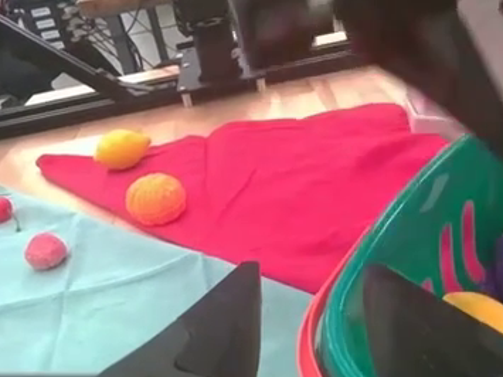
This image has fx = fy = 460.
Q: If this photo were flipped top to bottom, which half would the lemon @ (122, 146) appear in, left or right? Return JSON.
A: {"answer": "left"}
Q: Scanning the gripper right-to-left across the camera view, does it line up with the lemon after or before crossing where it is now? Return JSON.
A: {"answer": "after"}
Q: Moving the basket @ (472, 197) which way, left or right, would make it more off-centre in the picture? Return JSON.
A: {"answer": "right"}
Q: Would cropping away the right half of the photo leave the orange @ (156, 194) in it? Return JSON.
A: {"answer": "yes"}
